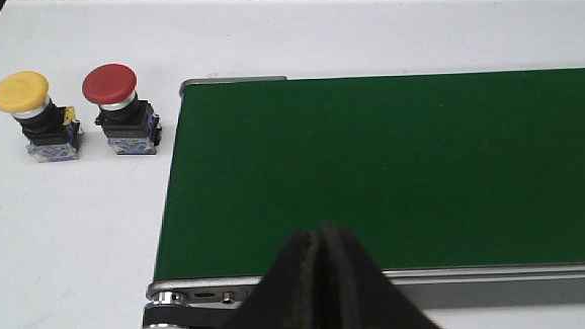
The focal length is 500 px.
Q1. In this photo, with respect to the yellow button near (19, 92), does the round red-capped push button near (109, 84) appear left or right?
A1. right

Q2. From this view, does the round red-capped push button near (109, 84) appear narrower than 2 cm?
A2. no

